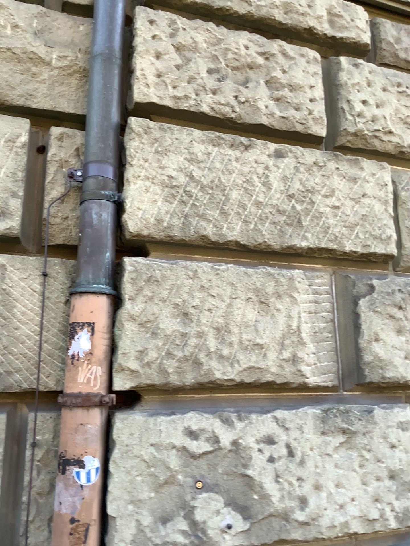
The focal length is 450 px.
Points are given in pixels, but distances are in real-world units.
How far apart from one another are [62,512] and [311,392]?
94 centimetres

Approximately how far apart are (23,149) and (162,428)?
1.09m

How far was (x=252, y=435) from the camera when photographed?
4.96ft

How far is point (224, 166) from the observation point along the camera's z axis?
170 centimetres

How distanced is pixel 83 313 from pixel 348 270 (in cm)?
110

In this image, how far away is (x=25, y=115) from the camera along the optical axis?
66.8 inches

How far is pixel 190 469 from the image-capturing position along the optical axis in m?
1.43

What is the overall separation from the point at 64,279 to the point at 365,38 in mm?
1769

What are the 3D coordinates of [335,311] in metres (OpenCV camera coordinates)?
(0.53, 0.18, 1.84)

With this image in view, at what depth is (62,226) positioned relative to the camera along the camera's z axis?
5.19ft

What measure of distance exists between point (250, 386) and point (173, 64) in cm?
125

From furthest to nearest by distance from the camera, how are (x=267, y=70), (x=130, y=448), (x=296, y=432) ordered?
(x=267, y=70), (x=296, y=432), (x=130, y=448)

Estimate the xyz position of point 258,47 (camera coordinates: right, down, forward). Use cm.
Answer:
(23, -92, 189)

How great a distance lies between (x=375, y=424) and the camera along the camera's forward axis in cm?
167

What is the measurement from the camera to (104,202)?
1569mm

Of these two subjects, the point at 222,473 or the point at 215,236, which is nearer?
the point at 222,473

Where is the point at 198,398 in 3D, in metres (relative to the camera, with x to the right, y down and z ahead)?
(-0.02, 0.46, 1.57)

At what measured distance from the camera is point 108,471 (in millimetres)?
1386

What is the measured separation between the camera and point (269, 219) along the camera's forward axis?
173 centimetres

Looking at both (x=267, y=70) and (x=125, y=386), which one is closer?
(x=125, y=386)

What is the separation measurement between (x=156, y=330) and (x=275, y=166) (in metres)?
0.80

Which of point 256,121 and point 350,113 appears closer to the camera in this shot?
point 256,121

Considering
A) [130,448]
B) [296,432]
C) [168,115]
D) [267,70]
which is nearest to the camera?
[130,448]
